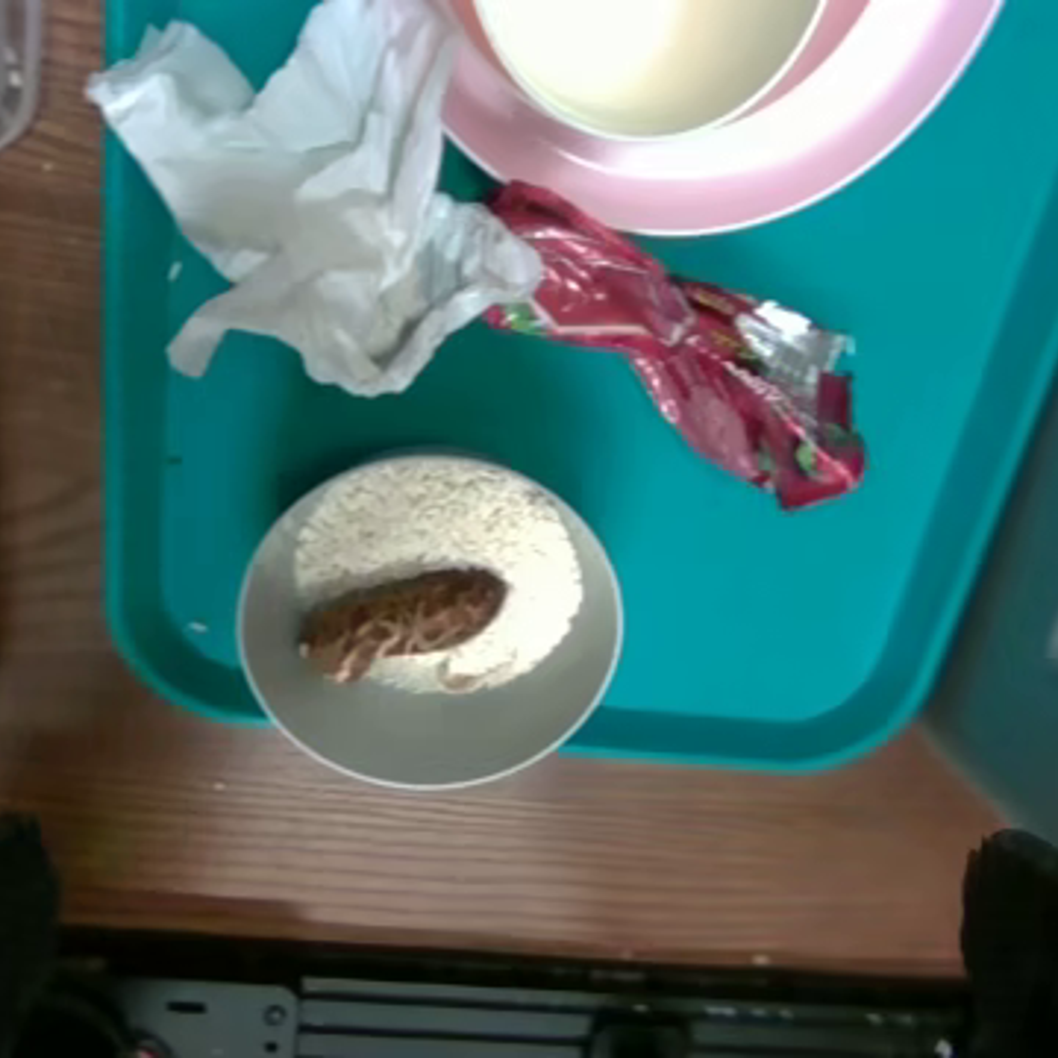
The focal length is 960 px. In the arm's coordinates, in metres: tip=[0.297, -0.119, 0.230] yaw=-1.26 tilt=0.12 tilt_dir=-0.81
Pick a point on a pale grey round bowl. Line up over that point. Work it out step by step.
Pale grey round bowl: pixel (409, 739)
Where the gripper would land: (431, 352)
Gap right in the image: about -0.012 m
Gap up in the image: about -0.129 m
Image right, in the arm's axes = (cos(yaw), sin(yaw)) = (cos(-1.26), sin(-1.26)) = (0.306, -0.952)
Image up, in the arm's axes = (-sin(yaw), cos(yaw)) = (0.952, 0.306)
Move = gap right * image right + gap up * image up = -0.012 * (0.306, -0.952) + (-0.129) * (0.952, 0.306) = (-0.126, -0.028) m
New position = tip + move = (0.297, -0.119) + (-0.126, -0.028) = (0.171, -0.147) m
Distance to move = sqrt((-0.126)^2 + (-0.028)^2) = 0.129 m
Lined up before moving (within 0.02 m)? 0.129 >= 0.02, so no
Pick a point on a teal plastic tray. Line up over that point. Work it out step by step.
Teal plastic tray: pixel (794, 606)
Where the gripper would land: (431, 352)
Gap right in the image: about 0.135 m
Gap up in the image: about -0.098 m
Image right, in the arm's axes = (cos(yaw), sin(yaw)) = (cos(-1.26), sin(-1.26)) = (0.306, -0.952)
Image up, in the arm's axes = (-sin(yaw), cos(yaw)) = (0.952, 0.306)
Move = gap right * image right + gap up * image up = 0.135 * (0.306, -0.952) + (-0.098) * (0.952, 0.306) = (-0.052, -0.159) m
New position = tip + move = (0.297, -0.119) + (-0.052, -0.159) = (0.245, -0.278) m
Distance to move = sqrt((-0.052)^2 + (-0.159)^2) = 0.167 m
Lined up before moving (within 0.02 m)? 0.167 >= 0.02, so no
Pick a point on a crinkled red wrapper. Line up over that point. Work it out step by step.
Crinkled red wrapper: pixel (736, 362)
Where the gripper would land: (431, 352)
Gap right in the image: about 0.090 m
Gap up in the image: about 0.004 m
Image right, in the arm's axes = (cos(yaw), sin(yaw)) = (cos(-1.26), sin(-1.26)) = (0.306, -0.952)
Image up, in the arm's axes = (-sin(yaw), cos(yaw)) = (0.952, 0.306)
Move = gap right * image right + gap up * image up = 0.090 * (0.306, -0.952) + 0.004 * (0.952, 0.306) = (0.031, -0.084) m
New position = tip + move = (0.297, -0.119) + (0.031, -0.084) = (0.328, -0.203) m
Distance to move = sqrt(0.031^2 + (-0.084)^2) = 0.090 m
Lined up before moving (within 0.02 m)? 0.090 >= 0.02, so no
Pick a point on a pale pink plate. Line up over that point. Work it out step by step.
Pale pink plate: pixel (709, 180)
Where the gripper would land: (431, 352)
Gap right in the image: about 0.083 m
Gap up in the image: about 0.054 m
Image right, in the arm's axes = (cos(yaw), sin(yaw)) = (cos(-1.26), sin(-1.26)) = (0.306, -0.952)
Image up, in the arm's axes = (-sin(yaw), cos(yaw)) = (0.952, 0.306)
Move = gap right * image right + gap up * image up = 0.083 * (0.306, -0.952) + 0.054 * (0.952, 0.306) = (0.077, -0.062) m
New position = tip + move = (0.297, -0.119) + (0.077, -0.062) = (0.374, -0.181) m
Distance to move = sqrt(0.077^2 + (-0.062)^2) = 0.099 m
Lined up before moving (within 0.02 m)? 0.099 >= 0.02, so no
